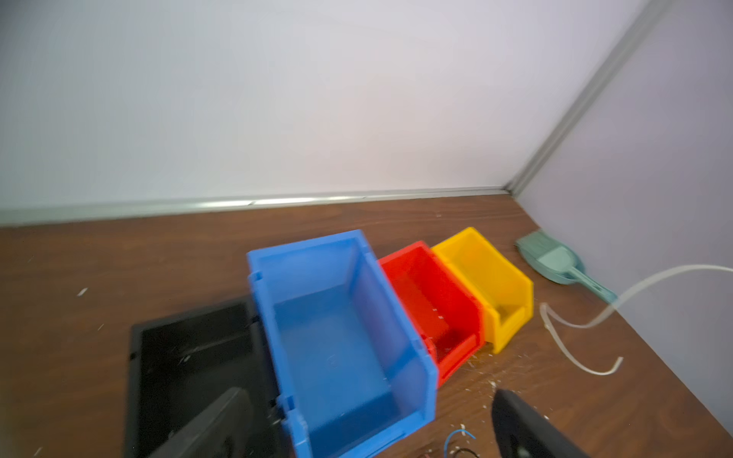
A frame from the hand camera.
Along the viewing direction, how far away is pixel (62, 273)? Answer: Approximately 35.9 centimeters
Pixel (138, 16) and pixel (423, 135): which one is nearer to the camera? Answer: Pixel (138, 16)
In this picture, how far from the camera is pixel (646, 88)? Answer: Approximately 51.7 centimeters
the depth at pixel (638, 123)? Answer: Approximately 53.2 centimeters
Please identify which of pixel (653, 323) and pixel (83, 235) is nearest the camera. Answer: Pixel (83, 235)
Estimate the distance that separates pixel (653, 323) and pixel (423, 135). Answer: Approximately 61.1 centimeters
